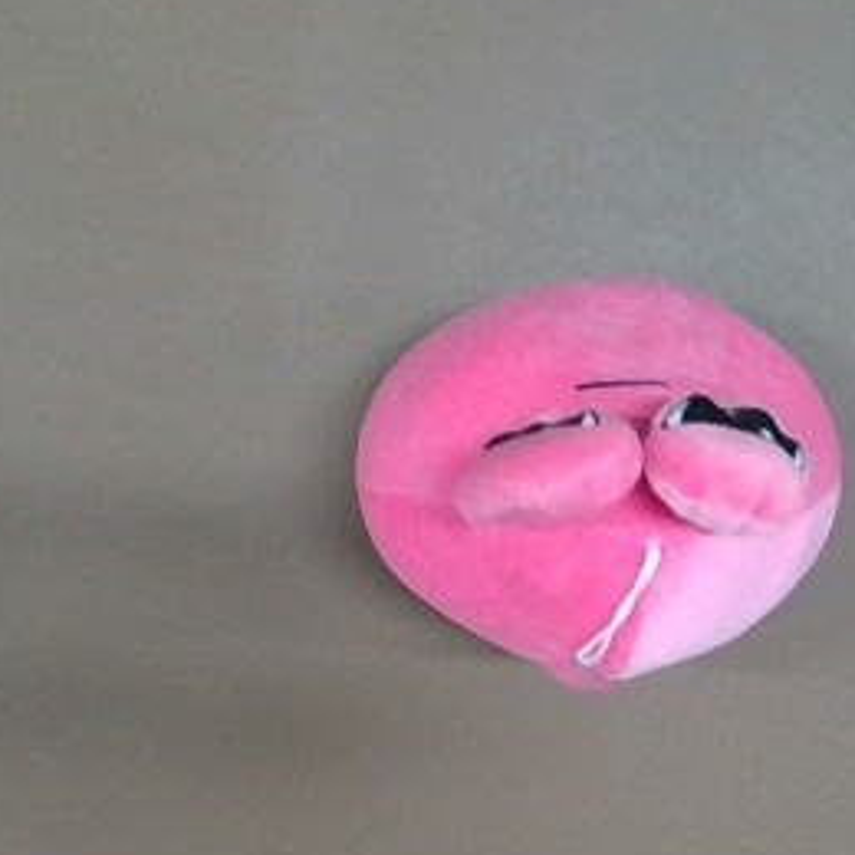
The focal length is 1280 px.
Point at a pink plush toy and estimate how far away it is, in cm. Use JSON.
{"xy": [593, 465], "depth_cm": 40.6}
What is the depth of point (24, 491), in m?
0.581
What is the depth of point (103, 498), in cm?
58.0
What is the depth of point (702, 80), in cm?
53.8
